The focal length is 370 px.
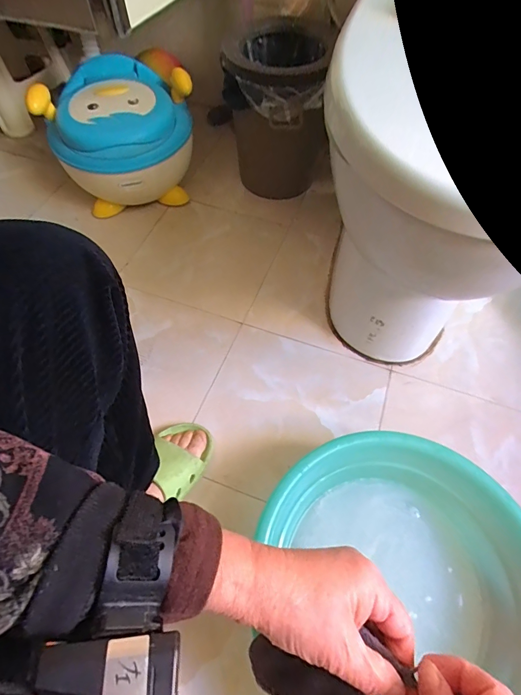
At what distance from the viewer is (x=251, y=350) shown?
2.307 ft

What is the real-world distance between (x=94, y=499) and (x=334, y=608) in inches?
6.10

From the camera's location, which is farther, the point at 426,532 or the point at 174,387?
the point at 174,387

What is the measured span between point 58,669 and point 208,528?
0.095m

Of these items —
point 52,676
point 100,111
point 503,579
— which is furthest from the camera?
point 100,111

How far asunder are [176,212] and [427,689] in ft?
3.020

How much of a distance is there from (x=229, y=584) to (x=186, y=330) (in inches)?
22.05

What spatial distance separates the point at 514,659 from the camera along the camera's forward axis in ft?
1.334

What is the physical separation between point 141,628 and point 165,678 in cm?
2.6

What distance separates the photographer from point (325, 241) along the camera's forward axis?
85.4cm

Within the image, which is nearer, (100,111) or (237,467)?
(237,467)

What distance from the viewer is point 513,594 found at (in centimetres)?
43.3

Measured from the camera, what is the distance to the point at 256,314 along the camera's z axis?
757mm

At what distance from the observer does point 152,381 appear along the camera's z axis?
2.194 feet

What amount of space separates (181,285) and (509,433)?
0.667m

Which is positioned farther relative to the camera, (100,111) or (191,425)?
(100,111)

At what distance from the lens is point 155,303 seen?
2.533 feet

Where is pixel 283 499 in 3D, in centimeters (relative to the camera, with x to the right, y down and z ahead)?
(2.9, 18.9, 46.3)

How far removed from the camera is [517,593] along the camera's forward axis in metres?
0.429

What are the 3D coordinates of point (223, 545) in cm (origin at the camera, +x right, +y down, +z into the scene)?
(-2.3, 12.2, 22.9)

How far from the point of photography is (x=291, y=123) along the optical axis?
769 mm

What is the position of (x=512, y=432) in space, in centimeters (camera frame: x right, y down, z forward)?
(42.6, 14.3, 62.7)

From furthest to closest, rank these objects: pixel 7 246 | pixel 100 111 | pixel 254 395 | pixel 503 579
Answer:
pixel 100 111, pixel 254 395, pixel 503 579, pixel 7 246
